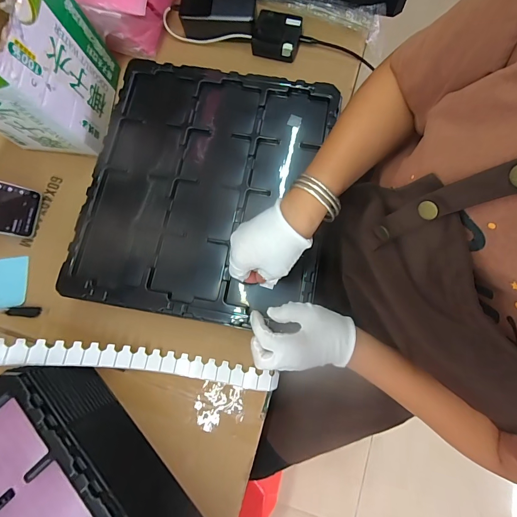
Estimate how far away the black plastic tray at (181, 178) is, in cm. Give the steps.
Opposite edges: (77, 219), (320, 251)
Real span ≈ 35.2 cm
Span in pixels = √((320 − 77)² + (251 − 219)²) = 245 px
Focal length ≈ 330 px
Distance from the camera = focal length × real span ÷ span in pixels = 330 × 35.2 ÷ 245 = 47.4 cm
